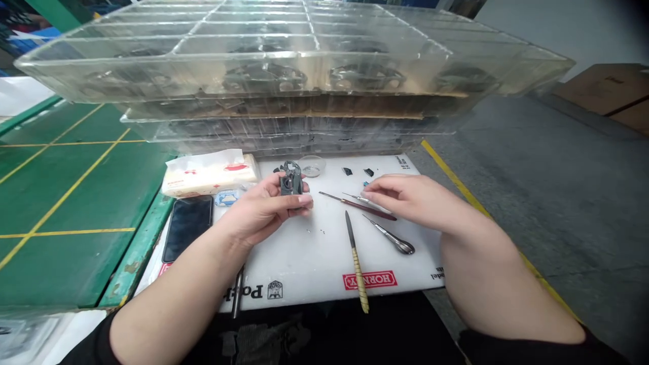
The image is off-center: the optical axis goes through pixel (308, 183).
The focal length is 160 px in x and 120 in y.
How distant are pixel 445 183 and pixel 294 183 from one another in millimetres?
1558

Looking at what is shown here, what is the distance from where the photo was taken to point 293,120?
0.895 ft

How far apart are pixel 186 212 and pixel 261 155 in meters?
0.23

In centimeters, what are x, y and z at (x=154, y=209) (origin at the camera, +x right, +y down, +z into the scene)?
(-33.8, 7.5, 35.0)

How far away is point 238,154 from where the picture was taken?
0.34 metres

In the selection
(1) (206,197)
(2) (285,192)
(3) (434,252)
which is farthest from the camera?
(1) (206,197)

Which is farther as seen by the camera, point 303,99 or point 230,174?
point 230,174

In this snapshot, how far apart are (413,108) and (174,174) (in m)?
0.46

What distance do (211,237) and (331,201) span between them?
0.23 metres

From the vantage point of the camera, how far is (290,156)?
436 mm

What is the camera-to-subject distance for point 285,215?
0.27 meters

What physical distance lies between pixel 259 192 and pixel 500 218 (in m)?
1.88

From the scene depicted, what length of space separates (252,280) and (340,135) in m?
0.38

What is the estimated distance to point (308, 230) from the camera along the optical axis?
0.32 metres

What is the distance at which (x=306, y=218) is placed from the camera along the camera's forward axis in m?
0.34

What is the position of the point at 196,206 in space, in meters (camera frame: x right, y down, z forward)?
(-0.236, 0.062, 0.336)

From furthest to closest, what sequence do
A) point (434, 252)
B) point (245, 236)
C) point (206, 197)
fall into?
point (206, 197), point (434, 252), point (245, 236)

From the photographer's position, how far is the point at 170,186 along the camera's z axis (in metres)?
0.31

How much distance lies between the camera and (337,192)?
1.203ft

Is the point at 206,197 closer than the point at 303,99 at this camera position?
No

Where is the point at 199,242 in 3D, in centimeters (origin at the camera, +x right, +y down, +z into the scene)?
(-13.8, 9.8, 20.3)

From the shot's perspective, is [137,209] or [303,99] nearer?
[303,99]

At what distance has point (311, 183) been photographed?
39.1 centimetres
